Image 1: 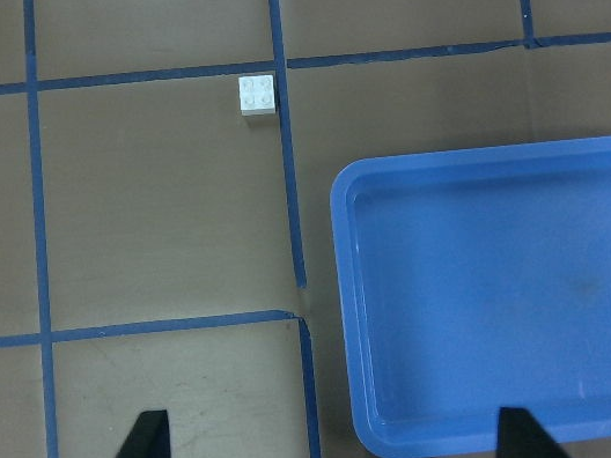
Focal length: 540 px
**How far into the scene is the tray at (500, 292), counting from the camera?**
In camera coordinates, the tray at (500, 292) has a depth of 512 mm.

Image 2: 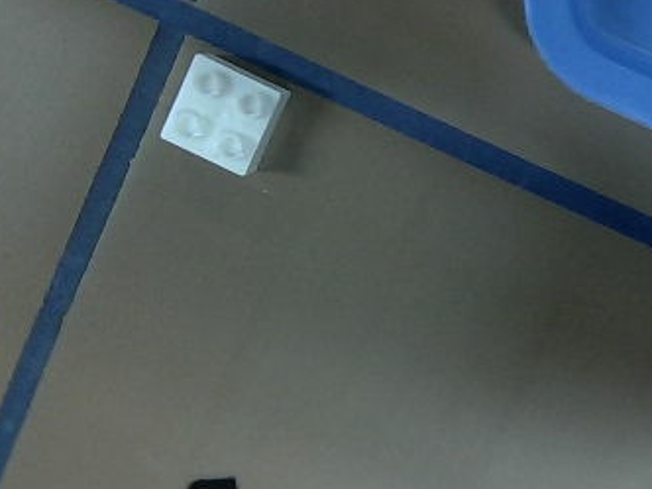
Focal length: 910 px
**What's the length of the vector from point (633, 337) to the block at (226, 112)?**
The straight-line distance between point (633, 337) and the block at (226, 112) is 161 mm.

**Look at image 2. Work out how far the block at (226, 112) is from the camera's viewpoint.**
The distance from the camera to the block at (226, 112) is 311 mm.

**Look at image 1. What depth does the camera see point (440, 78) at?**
From the lens, point (440, 78) is about 525 mm away.

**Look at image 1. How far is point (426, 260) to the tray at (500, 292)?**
Point (426, 260) and the tray at (500, 292) are 76 mm apart.

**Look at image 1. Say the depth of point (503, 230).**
Along the camera's viewing axis, point (503, 230) is 516 mm out.

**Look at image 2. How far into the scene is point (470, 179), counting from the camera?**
Measured from the camera, point (470, 179) is 314 mm away.

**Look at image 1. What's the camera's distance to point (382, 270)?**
Along the camera's viewing axis, point (382, 270) is 511 mm out.

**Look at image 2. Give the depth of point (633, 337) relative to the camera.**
Along the camera's viewing axis, point (633, 337) is 315 mm out.

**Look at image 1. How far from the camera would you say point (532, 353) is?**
The distance between the lens and point (532, 353) is 510 mm.

